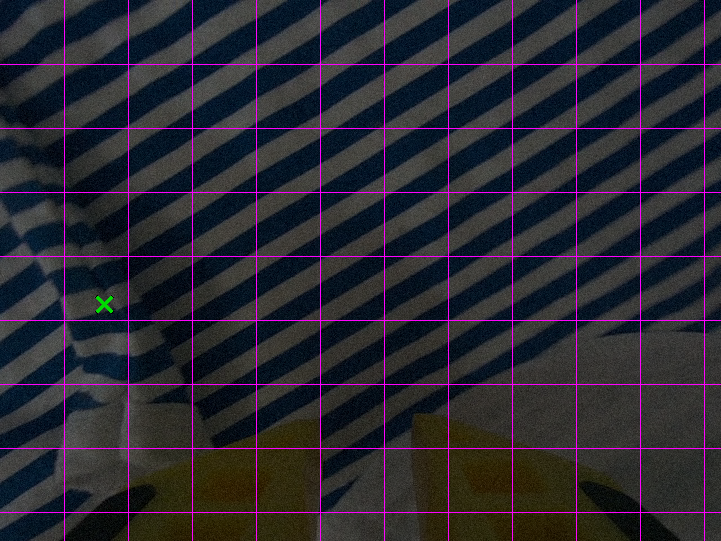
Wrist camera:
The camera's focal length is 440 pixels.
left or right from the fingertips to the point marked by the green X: Left
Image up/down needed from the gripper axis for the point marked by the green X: Up
